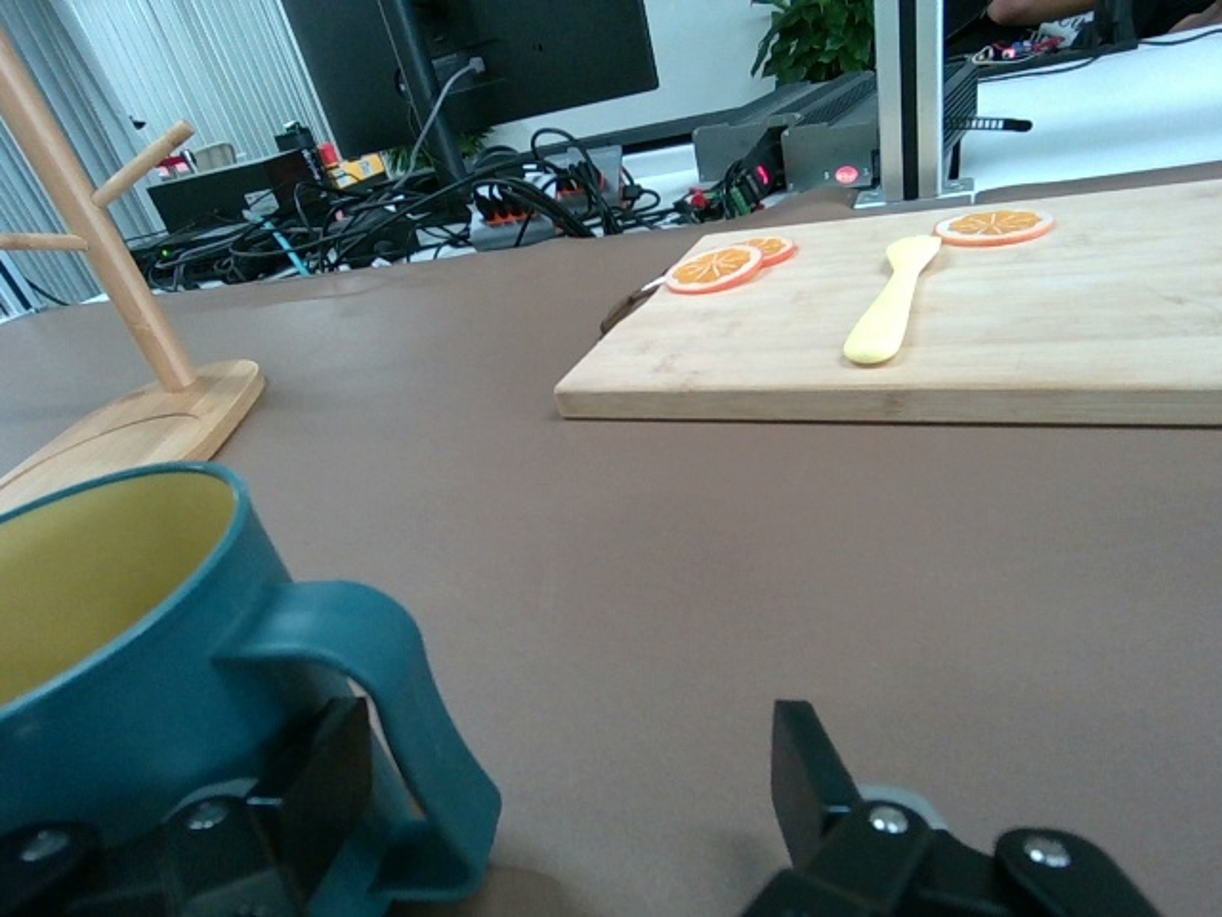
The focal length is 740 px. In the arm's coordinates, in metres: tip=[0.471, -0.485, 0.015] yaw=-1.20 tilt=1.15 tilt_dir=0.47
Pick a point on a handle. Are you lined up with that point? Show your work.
Handle: at (350, 629)
Spot straight below the gripper: (595, 812)
Error right in the image ≈ -0.021 m
Error up in the image ≈ -0.020 m, ignoring height (the point only appears above the landing spot because of the viewpoint)
Image right, in the arm's axes = (cos(yaw), sin(yaw)) = (cos(-1.20), sin(-1.20)) = (0.362, -0.932)
Image up, in the arm's axes = (-sin(yaw), cos(yaw)) = (0.932, 0.362)
Move = error right * image right + error up * image up = -0.021 * (0.362, -0.932) + (-0.020) * (0.932, 0.362) = (-0.026, 0.012) m
Goal = tip + move = (0.471, -0.485) + (-0.026, 0.012) = (0.445, -0.473) m
Distance to move = sqrt((-0.026)^2 + 0.012^2) = 0.029 m
Lined up (within 0.02 m)? 0.029 >= 0.02, so no
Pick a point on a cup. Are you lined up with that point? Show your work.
Cup: at (163, 644)
Spot straight below the gripper: (595, 812)
Error right in the image ≈ -0.043 m
Error up in the image ≈ -0.030 m, ignoring height (the point only appears above the landing spot because of the viewpoint)
Image right, in the arm's axes = (cos(yaw), sin(yaw)) = (cos(-1.20), sin(-1.20)) = (0.362, -0.932)
Image up, in the arm's axes = (-sin(yaw), cos(yaw)) = (0.932, 0.362)
Move = error right * image right + error up * image up = -0.043 * (0.362, -0.932) + (-0.030) * (0.932, 0.362) = (-0.044, 0.029) m
Goal = tip + move = (0.471, -0.485) + (-0.044, 0.029) = (0.427, -0.456) m
Distance to move = sqrt((-0.044)^2 + 0.029^2) = 0.053 m
Lined up (within 0.02 m)? 0.053 >= 0.02, so no
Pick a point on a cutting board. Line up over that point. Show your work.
Cutting board: at (1089, 323)
Spot straight below the gripper: (595, 812)
Error right in the image ≈ 0.203 m
Error up in the image ≈ 0.170 m
Image right, in the arm's axes = (cos(yaw), sin(yaw)) = (cos(-1.20), sin(-1.20)) = (0.362, -0.932)
Image up, in the arm's axes = (-sin(yaw), cos(yaw)) = (0.932, 0.362)
Move = error right * image right + error up * image up = 0.203 * (0.362, -0.932) + 0.170 * (0.932, 0.362) = (0.232, -0.128) m
Goal = tip + move = (0.471, -0.485) + (0.232, -0.128) = (0.703, -0.613) m
Distance to move = sqrt(0.232^2 + (-0.128)^2) = 0.265 m
Lined up already (within 0.02 m)? 0.265 >= 0.02, so no
